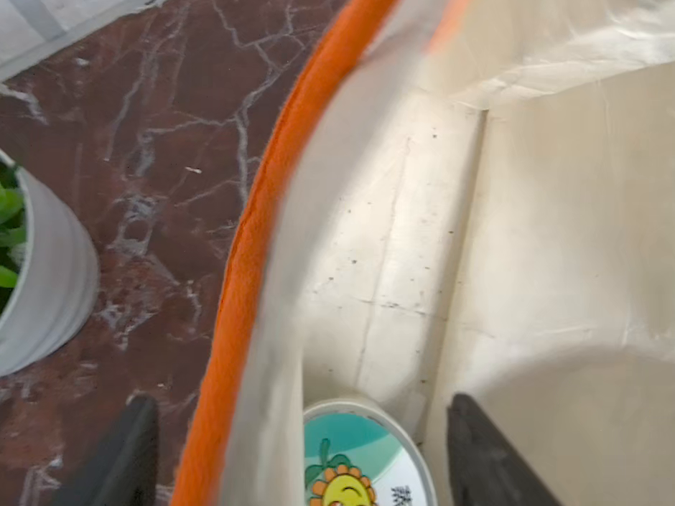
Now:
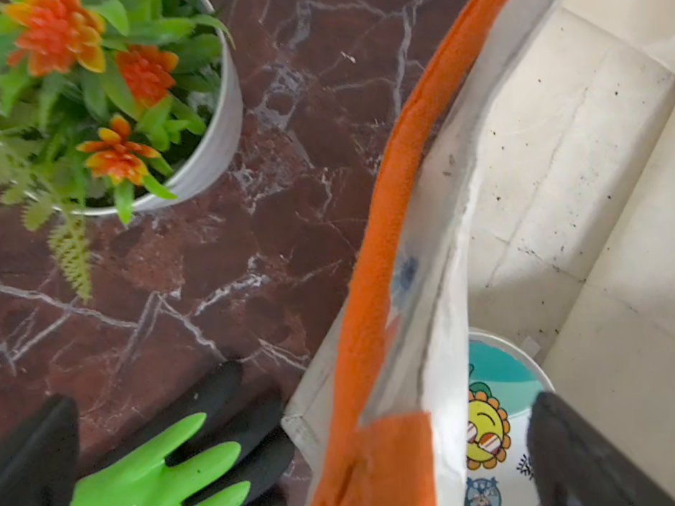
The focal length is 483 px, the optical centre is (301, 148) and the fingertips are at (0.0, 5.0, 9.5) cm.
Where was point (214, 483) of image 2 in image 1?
out of view
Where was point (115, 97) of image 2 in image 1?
out of view
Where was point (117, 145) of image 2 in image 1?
out of view
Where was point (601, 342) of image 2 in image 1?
[471, 375]
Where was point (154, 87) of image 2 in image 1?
out of view
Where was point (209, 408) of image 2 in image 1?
out of view
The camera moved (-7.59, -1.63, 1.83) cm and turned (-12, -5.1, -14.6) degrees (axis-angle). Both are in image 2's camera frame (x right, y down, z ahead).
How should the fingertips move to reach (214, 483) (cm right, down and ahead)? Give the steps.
In image 1: out of view, so can't triangulate
Depth ≈ 29.4 cm
Right of the camera ≈ -5.3 cm
Down from the camera ≈ 19.1 cm
Offset = (right, down, depth) - fingertips = (-5.3, 19.1, 29.4) - (0.0, 5.0, 9.5) = (-5.3, 14.1, 19.9) cm
Between the fingers? no
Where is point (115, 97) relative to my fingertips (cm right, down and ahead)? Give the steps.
In image 1: out of view, so can't triangulate
Depth ≈ 17.2 cm
Right of the camera = (x - centre x) × depth / focal length = (115 - 301) × 17.2 / 483 = -6.6 cm
Down from the camera = (y - centre y) × depth / focal length = (97 - 148) × 17.2 / 483 = -1.8 cm
Offset = (right, down, depth) - fingertips = (-6.6, -1.8, 17.2) - (0.0, 5.0, 9.5) = (-6.6, -6.8, 7.7) cm
Between the fingers? no
